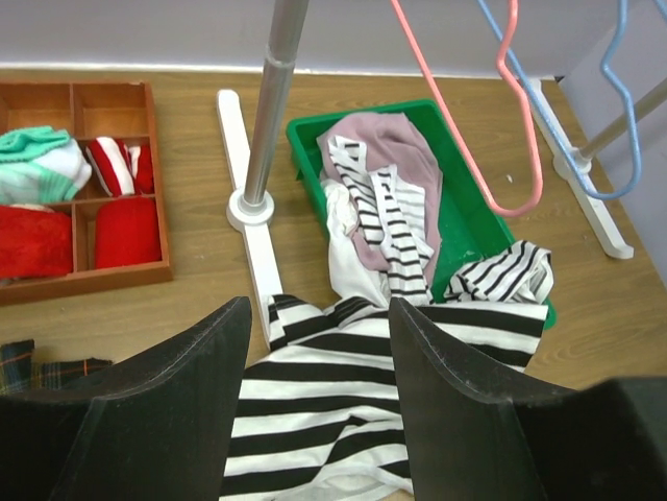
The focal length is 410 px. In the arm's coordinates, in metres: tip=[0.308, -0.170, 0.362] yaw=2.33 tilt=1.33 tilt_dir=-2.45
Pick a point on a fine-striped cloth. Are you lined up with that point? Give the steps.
Fine-striped cloth: at (517, 276)
Going straight down, the gripper lands at: (251, 398)
Error right in the image ≈ 0.311 m
Error up in the image ≈ 0.150 m
Image right, in the arm's axes = (cos(yaw), sin(yaw)) = (cos(2.33), sin(2.33)) = (-0.688, 0.725)
Image up, in the arm's axes = (-sin(yaw), cos(yaw)) = (-0.725, -0.688)
Move = error right × image right + error up × image up = 0.311 × (-0.688, 0.725) + 0.150 × (-0.725, -0.688) = (-0.323, 0.122) m
Goal = tip + move = (0.308, -0.170) + (-0.323, 0.122) = (-0.015, -0.048) m
Distance to move = √((-0.323)² + 0.122²) = 0.345 m
Lined up (within 0.02 m)? 0.345 ≥ 0.02, so no
